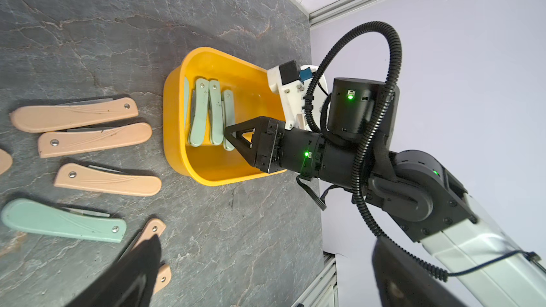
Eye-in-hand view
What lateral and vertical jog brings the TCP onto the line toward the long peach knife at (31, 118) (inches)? left: 7.8 in; up: 0.4 in
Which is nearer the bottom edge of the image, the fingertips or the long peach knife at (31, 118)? the fingertips
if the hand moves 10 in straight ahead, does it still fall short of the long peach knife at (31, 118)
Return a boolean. false
